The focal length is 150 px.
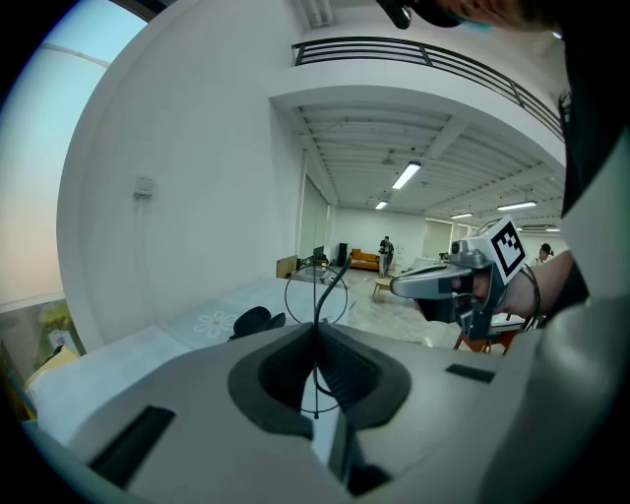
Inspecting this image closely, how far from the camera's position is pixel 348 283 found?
408.7cm

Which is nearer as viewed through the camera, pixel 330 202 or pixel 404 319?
pixel 404 319

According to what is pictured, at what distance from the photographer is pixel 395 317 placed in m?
2.333

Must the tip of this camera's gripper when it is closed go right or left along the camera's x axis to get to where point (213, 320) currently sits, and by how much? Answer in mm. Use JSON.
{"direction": "left", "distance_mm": 365}

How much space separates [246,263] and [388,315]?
2517 mm

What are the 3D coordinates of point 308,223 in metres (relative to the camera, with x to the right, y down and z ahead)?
(-0.132, -0.615, 3.360)

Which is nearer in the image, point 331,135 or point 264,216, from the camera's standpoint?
point 264,216

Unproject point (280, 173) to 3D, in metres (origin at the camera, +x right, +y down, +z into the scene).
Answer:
(-0.388, -0.873, 1.549)

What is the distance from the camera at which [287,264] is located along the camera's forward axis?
6.467 feet

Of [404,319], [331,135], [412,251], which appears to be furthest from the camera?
[412,251]

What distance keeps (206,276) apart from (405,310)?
320.4 centimetres

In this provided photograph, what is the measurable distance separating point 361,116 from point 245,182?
5.573 ft

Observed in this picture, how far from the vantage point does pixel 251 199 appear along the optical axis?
1.155 metres

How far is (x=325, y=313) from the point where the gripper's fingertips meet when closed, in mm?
517

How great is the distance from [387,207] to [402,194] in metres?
0.772

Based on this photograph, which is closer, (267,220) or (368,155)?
(267,220)

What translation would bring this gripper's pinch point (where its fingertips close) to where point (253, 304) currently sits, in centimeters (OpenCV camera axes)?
(-27.1, 18.0, 48.5)

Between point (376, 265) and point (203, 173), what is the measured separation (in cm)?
509.5

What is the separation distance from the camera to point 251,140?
1.005 m

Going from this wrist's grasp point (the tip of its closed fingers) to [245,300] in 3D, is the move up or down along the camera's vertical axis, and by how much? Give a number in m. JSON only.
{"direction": "down", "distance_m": 0.173}

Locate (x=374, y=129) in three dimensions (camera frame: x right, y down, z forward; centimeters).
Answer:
(85.0, -171.7, 166.8)

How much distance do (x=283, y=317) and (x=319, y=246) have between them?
4.138 metres

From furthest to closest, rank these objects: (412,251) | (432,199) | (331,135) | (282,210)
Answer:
1. (412,251)
2. (432,199)
3. (331,135)
4. (282,210)

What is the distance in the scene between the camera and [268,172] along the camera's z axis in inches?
52.06

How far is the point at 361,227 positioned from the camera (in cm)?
484.2

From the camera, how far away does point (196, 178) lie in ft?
2.139

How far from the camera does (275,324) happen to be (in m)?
0.443
